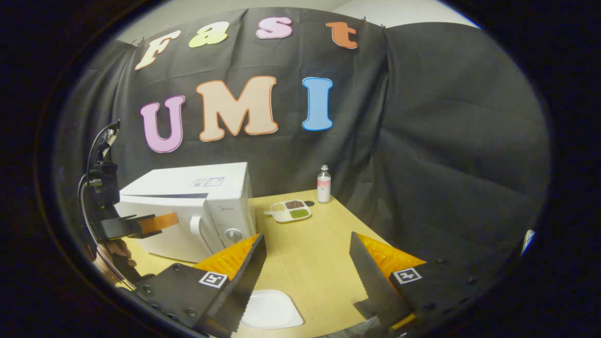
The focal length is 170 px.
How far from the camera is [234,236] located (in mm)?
340

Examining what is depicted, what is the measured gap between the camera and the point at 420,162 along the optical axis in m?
0.638

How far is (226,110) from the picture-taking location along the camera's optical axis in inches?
25.17

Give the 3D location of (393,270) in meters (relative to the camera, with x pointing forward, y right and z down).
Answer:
(0.072, 0.057, 0.072)

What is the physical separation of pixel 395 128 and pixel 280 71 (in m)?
0.678

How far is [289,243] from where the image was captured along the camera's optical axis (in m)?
0.482

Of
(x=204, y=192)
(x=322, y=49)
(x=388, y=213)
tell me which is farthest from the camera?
(x=388, y=213)

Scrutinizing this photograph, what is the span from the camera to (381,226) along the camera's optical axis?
0.902m

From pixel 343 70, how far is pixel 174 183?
3.044 ft

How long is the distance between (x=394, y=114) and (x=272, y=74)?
0.670 meters

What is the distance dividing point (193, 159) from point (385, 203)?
3.559 feet

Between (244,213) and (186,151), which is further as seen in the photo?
(186,151)

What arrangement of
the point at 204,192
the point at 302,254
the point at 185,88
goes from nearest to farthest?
the point at 204,192
the point at 302,254
the point at 185,88

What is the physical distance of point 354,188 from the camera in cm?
98.6

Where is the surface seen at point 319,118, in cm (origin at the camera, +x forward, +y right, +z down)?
(76.8, 9.4, -28.2)

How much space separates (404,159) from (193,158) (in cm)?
103.8

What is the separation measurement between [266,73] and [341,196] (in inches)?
33.95

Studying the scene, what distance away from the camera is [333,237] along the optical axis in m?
0.505

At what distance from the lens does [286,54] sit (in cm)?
61.8

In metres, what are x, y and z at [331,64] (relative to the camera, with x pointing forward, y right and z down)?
(0.681, 0.155, -0.616)

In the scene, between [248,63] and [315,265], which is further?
[248,63]

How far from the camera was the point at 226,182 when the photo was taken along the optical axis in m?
0.403

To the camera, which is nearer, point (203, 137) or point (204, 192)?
point (204, 192)
